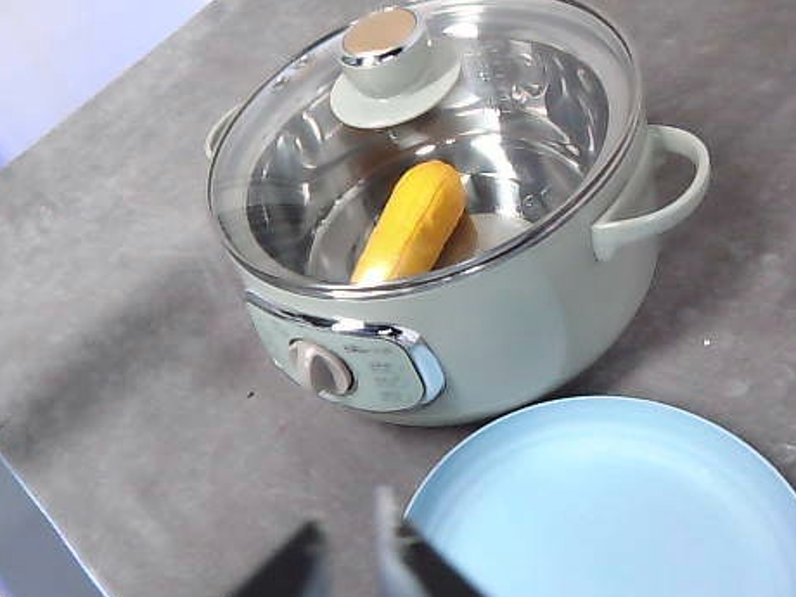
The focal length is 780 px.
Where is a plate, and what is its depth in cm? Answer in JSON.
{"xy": [620, 551], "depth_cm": 39.0}
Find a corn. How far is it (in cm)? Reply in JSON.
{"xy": [410, 224], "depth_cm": 46.4}
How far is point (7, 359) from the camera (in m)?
0.646
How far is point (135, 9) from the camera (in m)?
1.417
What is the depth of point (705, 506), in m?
0.389
